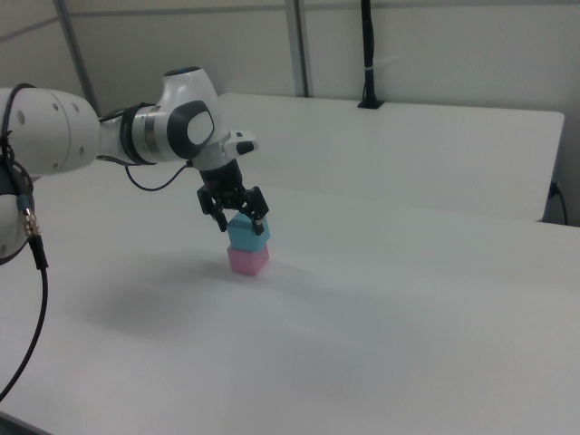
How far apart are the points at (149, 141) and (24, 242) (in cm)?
34.4
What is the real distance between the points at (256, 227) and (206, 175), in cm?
14.8
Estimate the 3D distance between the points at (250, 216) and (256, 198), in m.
0.038
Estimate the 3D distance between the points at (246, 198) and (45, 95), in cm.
48.0
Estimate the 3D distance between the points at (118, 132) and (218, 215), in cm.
29.1
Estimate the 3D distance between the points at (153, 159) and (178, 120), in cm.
9.1
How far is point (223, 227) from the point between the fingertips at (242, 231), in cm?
4.5
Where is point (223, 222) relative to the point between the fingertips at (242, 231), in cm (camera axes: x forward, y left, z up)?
1.5, 4.1, 1.9
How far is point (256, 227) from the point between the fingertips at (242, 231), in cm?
5.3
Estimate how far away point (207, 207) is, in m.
1.128
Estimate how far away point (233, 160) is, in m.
1.045
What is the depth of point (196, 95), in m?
0.936
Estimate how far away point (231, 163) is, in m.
1.036
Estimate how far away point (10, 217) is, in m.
0.562
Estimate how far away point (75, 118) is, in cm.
68.7
